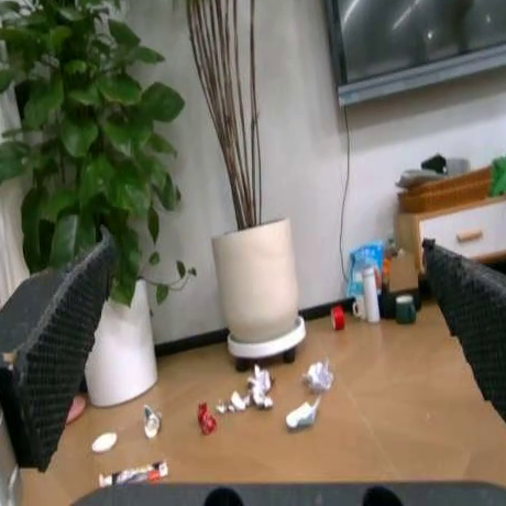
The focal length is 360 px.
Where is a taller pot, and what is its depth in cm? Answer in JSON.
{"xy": [259, 286], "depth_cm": 158.9}
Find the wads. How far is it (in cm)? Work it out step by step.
Location: (305, 415)
Opposite edges: (286, 425), (318, 408)
Apparent span = √((318 − 286)² + (425 − 408)²) = 36 px
Real span ≈ 11.4 cm
Distance from the camera = focal length × real span / apparent span = 360 × 11.4 / 36 = 114.0 cm
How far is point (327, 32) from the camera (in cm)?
203.3
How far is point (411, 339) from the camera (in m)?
1.563
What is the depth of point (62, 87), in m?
1.485
